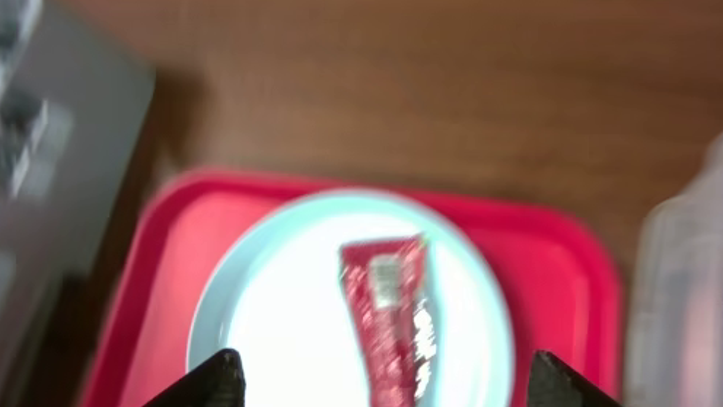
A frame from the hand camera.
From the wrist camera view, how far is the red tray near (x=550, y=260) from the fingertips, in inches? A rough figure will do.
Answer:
Approximately 8 inches
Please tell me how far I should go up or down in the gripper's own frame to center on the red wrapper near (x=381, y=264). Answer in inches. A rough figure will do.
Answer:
3 inches down
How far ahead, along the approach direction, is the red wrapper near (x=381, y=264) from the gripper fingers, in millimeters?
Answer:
Approximately 170 millimeters
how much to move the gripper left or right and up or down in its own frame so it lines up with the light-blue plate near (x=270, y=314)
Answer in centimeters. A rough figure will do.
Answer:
7 centimeters to the left; 12 centimeters down
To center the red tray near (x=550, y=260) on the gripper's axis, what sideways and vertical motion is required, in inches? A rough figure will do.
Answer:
4 inches to the right; 3 inches down
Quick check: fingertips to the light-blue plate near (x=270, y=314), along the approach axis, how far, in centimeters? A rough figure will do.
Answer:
Approximately 16 centimeters
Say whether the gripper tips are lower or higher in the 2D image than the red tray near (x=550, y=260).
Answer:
Lower
